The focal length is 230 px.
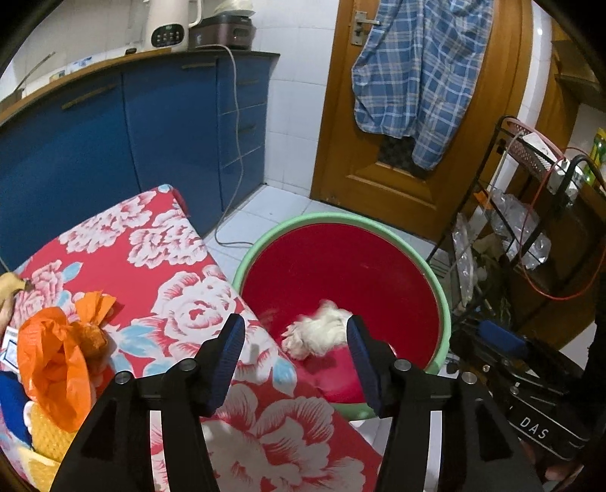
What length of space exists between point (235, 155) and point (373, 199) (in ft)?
2.343

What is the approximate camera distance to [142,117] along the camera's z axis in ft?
1.469

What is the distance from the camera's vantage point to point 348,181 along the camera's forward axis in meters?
1.126

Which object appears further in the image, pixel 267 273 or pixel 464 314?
pixel 464 314

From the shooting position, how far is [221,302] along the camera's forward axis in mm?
196

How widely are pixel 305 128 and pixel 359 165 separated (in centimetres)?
32.5

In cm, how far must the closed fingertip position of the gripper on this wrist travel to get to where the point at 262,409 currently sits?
7.6

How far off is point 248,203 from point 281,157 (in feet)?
1.035

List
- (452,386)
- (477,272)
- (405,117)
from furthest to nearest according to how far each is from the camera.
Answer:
1. (405,117)
2. (477,272)
3. (452,386)

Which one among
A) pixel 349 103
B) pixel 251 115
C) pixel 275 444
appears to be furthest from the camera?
pixel 251 115

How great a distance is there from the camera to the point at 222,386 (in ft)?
0.257

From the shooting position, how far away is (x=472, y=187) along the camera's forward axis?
1.957 feet

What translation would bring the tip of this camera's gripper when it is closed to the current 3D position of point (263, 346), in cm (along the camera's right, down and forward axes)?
(-2.6, 3.4, 4.3)

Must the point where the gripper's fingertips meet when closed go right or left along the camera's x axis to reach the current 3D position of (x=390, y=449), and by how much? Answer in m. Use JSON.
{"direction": "right", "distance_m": 0.024}

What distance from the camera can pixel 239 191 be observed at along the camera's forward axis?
1.125m

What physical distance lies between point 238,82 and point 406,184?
2.925 ft

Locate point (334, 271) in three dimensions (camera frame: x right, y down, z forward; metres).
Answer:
(0.059, 0.020, 0.369)

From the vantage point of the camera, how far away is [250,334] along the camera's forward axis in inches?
7.03

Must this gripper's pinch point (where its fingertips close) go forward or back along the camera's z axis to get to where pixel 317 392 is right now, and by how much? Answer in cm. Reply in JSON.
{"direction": "forward", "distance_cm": 2.2}

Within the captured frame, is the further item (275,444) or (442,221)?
(442,221)

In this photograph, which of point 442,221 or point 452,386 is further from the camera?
point 442,221

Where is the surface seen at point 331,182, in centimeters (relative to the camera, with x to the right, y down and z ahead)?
(17.8, -40.0, 116.7)

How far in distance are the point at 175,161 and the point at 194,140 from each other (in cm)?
10.7

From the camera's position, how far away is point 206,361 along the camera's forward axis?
79mm

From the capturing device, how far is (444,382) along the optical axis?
0.217 ft

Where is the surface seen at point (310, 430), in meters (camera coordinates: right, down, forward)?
(0.009, 0.120, 0.131)

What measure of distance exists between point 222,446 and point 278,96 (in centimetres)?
125.5
